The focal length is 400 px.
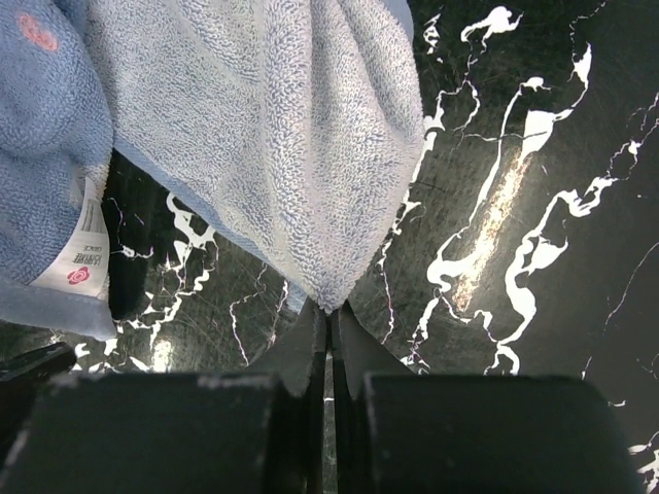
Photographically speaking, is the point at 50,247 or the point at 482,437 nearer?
the point at 482,437

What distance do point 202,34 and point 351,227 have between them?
9.2 centimetres

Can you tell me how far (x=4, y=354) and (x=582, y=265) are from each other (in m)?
0.316

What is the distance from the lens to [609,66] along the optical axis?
165 mm

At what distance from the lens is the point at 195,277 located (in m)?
0.205

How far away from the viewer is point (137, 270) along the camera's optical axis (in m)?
0.204

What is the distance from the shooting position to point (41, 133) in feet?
0.476

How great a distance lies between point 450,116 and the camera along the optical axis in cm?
17.3

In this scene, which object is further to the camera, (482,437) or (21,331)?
(21,331)

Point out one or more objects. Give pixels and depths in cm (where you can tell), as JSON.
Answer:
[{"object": "towel", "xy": [258, 135]}, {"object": "white care label", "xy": [81, 262], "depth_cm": 17.1}]

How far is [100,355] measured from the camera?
22.6cm

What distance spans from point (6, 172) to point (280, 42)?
4.38 inches

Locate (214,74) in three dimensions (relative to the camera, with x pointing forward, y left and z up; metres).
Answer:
(0.154, 0.046, 0.068)

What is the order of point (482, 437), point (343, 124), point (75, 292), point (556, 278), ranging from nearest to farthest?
point (482, 437) < point (343, 124) < point (75, 292) < point (556, 278)

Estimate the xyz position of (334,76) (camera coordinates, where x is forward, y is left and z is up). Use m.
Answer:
(0.131, 0.000, 0.057)

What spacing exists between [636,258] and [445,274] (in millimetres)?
97

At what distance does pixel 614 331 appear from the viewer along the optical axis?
8.61 inches

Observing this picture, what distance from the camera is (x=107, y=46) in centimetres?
15.6
